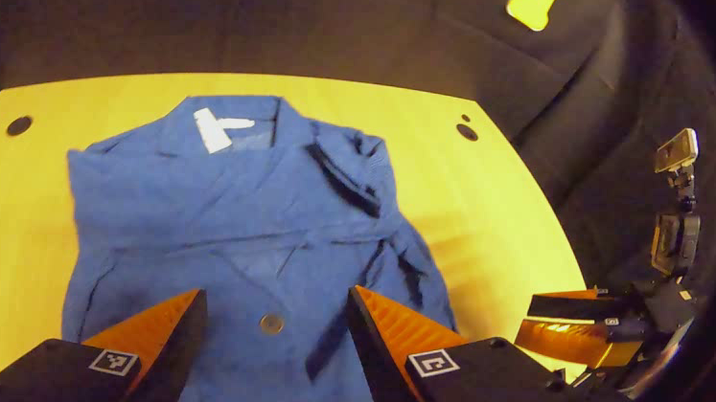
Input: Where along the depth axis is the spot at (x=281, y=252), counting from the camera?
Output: 27.8 cm.
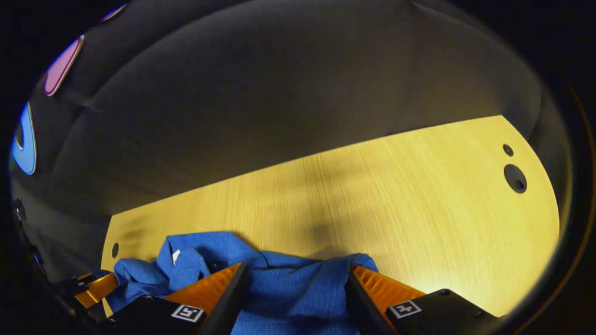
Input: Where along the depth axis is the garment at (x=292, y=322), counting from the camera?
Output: 10.8 cm.
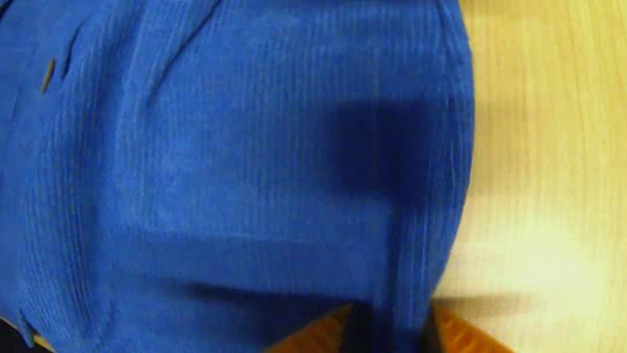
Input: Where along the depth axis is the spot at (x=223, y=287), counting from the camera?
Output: 15.0 cm.
